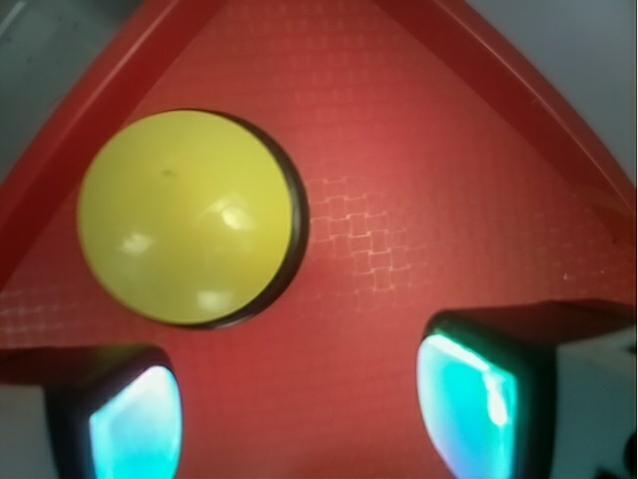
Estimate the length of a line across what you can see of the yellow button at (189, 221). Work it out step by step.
Physical size ≈ 6.9 cm
Edge pixels: (109, 141), (260, 292)
Size in the image = sqrt((260 - 109)^2 + (292 - 141)^2) = 214 px
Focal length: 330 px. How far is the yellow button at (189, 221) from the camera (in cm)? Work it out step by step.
Depth = focal length * physical size / size in the image = 330 * 6.9 / 214 = 10.6 cm
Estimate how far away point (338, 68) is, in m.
0.145
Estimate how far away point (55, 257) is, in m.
0.132
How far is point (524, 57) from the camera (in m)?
0.143
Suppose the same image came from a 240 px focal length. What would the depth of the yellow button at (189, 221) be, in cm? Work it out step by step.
Depth = focal length * physical size / size in the image = 240 * 6.9 / 214 = 7.7 cm
